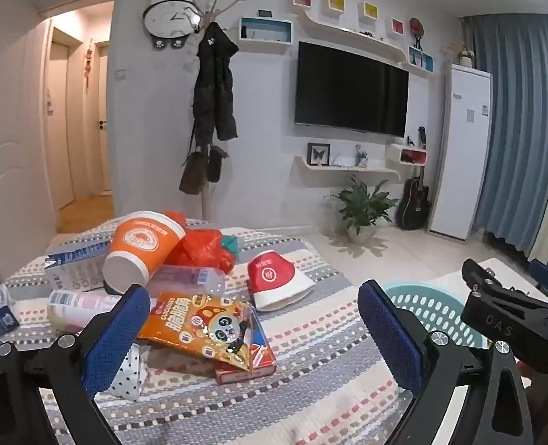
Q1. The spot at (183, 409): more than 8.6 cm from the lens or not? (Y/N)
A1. Y

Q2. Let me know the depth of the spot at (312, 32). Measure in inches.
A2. 60.6 in

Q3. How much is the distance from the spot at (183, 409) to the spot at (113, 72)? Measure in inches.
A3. 74.4 in

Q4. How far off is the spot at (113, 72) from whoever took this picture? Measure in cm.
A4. 127.7 cm

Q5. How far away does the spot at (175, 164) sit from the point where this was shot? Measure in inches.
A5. 65.9 in

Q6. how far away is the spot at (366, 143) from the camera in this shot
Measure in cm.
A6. 202.6 cm

